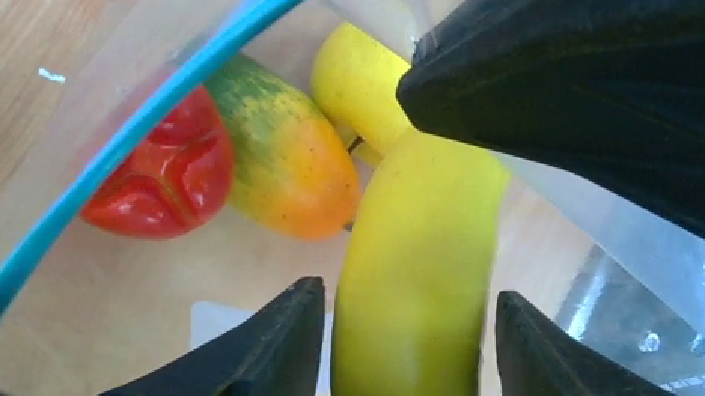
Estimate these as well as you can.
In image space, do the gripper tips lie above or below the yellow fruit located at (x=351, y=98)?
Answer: Below
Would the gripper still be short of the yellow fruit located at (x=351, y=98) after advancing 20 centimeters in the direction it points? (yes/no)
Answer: No
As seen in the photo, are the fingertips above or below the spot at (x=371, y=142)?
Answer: Below
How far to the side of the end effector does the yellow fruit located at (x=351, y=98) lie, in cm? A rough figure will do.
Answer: Left: 3 centimeters
